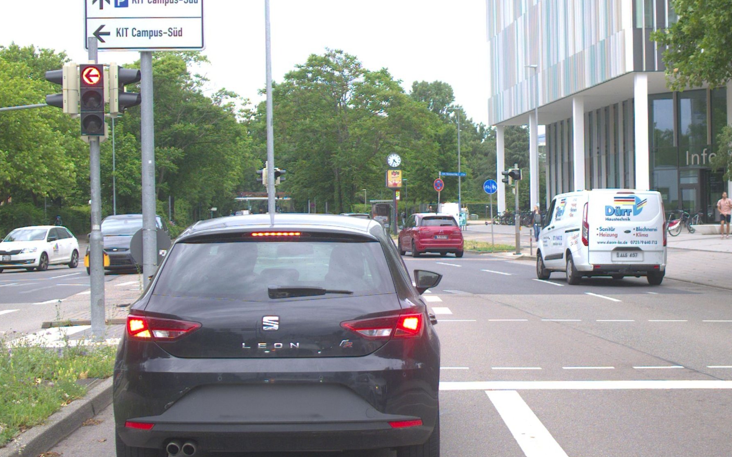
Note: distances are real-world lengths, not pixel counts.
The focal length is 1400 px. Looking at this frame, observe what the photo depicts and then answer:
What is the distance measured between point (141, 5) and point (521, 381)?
1035 cm

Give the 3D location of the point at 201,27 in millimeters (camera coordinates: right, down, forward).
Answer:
(-2379, -2887, 20171)

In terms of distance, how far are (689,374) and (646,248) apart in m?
15.7

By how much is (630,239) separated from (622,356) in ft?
45.7

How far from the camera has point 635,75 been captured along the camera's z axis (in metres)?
72.6

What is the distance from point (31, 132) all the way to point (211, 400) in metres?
71.0

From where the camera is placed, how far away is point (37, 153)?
76496 mm

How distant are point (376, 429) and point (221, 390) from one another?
2.54ft

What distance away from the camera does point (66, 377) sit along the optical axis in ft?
37.1

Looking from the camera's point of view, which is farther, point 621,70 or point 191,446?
point 621,70

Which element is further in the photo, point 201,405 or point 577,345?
point 577,345

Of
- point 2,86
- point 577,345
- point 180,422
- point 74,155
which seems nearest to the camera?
point 180,422

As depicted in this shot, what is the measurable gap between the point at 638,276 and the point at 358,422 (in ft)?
72.2

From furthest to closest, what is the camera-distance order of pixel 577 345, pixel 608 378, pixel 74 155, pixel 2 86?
1. pixel 74 155
2. pixel 2 86
3. pixel 577 345
4. pixel 608 378

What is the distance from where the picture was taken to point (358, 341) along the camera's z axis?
6960 mm

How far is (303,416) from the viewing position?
22.3ft

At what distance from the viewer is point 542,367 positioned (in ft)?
43.1

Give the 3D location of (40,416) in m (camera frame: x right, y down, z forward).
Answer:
(-2.05, 1.18, 8.82)

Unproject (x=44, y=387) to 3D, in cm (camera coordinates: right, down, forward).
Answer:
(-231, 113, 1005)

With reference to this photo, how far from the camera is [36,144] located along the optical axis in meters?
77.1

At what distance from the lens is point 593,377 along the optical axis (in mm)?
12312

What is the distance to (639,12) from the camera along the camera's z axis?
69.9 metres

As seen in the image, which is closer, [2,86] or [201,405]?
[201,405]
